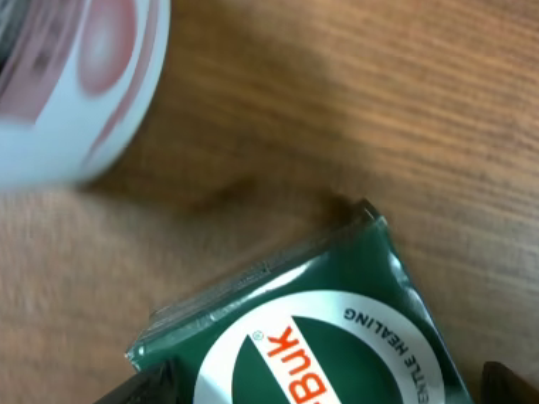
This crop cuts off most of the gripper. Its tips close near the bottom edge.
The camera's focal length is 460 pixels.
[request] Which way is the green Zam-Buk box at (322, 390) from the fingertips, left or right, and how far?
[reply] 0.1 cm left
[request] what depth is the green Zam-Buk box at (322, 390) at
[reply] 9.4 cm
